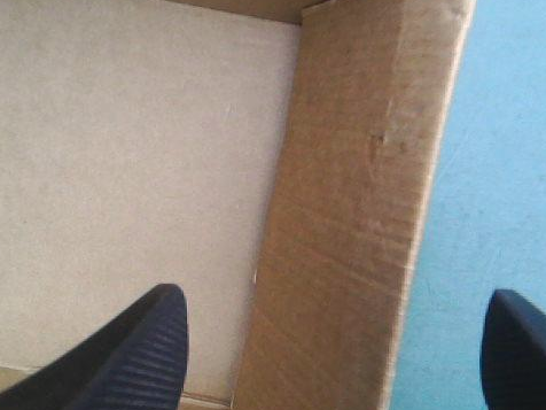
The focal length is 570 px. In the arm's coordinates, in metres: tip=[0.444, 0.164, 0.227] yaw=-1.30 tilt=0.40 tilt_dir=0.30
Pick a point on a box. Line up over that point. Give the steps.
Box: at (207, 111)
Where the gripper would land: (335, 289)
Error right in the picture ≈ -0.058 m
Error up in the picture ≈ 0.065 m
Picture right, in the arm's axes = (cos(yaw), sin(yaw)) = (cos(-1.30), sin(-1.30)) = (0.267, -0.964)
Picture up, in the arm's axes = (-sin(yaw), cos(yaw)) = (0.964, 0.267)
Move = error right * picture right + error up * picture up = -0.058 * (0.267, -0.964) + 0.065 * (0.964, 0.267) = (0.047, 0.073) m
Goal = tip + move = (0.444, 0.164) + (0.047, 0.073) = (0.491, 0.237) m
Distance to move = sqrt(0.047^2 + 0.073^2) = 0.087 m
Lined up before the move (within 0.02 m)? 0.087 >= 0.02, so no
